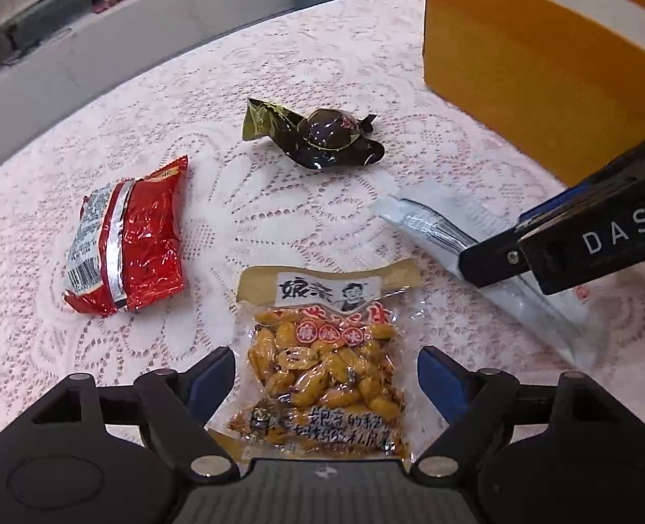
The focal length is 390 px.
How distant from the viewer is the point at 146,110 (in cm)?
33.4

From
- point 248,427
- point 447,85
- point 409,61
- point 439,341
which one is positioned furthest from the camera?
point 409,61

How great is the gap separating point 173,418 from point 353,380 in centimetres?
7.5

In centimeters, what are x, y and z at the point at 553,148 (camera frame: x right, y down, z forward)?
(15.8, -7.8, 22.3)

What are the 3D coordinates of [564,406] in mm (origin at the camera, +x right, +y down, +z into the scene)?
(54, 32, 70)

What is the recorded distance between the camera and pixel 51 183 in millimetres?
292

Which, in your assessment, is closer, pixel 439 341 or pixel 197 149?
pixel 439 341

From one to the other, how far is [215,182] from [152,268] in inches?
3.39

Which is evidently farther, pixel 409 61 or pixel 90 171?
pixel 409 61

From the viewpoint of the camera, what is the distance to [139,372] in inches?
7.15

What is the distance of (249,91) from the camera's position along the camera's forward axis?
0.325m

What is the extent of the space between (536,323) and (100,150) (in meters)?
0.367

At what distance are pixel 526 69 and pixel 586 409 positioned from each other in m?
0.221

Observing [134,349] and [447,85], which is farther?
[447,85]

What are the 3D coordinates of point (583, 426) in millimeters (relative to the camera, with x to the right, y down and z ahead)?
(53, 33, 60)

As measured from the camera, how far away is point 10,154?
1158 mm

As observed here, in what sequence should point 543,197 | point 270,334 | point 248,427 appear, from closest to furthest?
point 248,427 < point 270,334 < point 543,197

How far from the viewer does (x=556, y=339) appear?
16.7 centimetres

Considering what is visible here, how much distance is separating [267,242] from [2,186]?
333 millimetres

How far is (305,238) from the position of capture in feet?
0.731

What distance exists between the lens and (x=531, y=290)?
172mm

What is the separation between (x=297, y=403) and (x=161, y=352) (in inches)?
3.76

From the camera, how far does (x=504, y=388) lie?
0.287 feet
